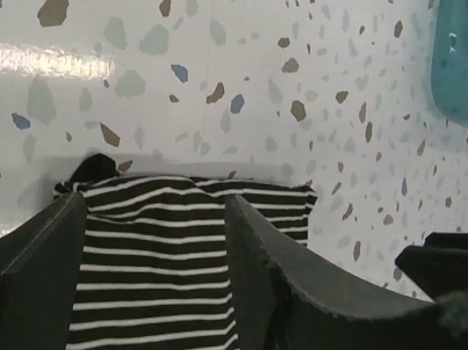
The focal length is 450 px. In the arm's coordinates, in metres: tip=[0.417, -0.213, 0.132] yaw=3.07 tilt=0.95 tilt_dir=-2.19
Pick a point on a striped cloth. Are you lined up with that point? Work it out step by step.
Striped cloth: at (153, 337)
Going straight down, the gripper lands at: (32, 159)
Offset right in the image ≈ 0.057 m
Offset up in the image ≈ -0.104 m
Image right, in the arm's axes = (cos(yaw), sin(yaw)) = (cos(3.07), sin(3.07)) = (-0.997, 0.072)
Image up, in the arm's axes = (-sin(yaw), cos(yaw)) = (-0.072, -0.997)
Move = offset right × image right + offset up × image up = 0.057 × (-0.997, 0.072) + (-0.104) × (-0.072, -0.997) = (-0.049, 0.108) m
Target = tip + move = (0.417, -0.213) + (-0.049, 0.108) = (0.368, -0.105) m
Distance to move = √((-0.049)² + 0.108²) = 0.119 m
Lined up (within 0.02 m)? 0.119 ≥ 0.02, so no
